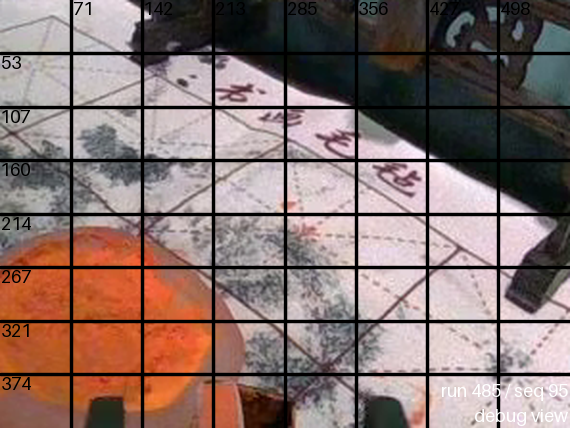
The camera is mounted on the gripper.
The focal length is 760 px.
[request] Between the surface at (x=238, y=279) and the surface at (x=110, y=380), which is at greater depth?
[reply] The surface at (x=238, y=279).
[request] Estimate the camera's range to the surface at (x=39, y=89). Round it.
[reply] 40 centimeters.
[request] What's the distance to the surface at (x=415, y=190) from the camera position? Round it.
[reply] 37 centimeters.
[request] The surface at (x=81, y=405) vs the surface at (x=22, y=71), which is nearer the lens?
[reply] The surface at (x=81, y=405).
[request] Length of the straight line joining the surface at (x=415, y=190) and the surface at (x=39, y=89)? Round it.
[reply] 21 centimeters.
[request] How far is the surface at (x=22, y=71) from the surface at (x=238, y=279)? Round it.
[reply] 20 centimeters.
